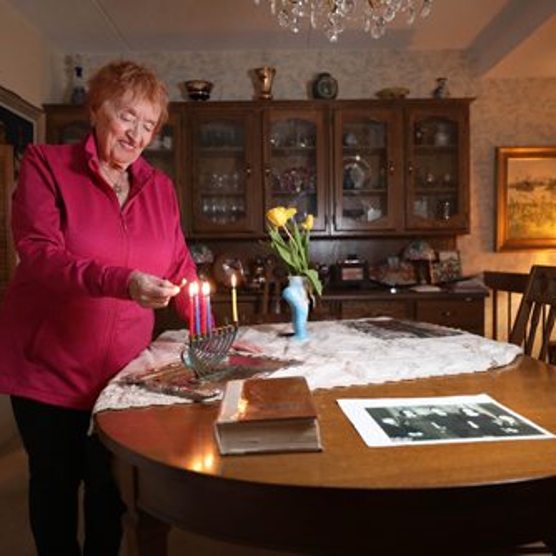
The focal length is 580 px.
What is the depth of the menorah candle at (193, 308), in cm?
112.0
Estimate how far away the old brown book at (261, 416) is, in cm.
78.5
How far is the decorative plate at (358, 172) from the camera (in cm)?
395.3
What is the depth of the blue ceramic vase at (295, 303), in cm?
164.6
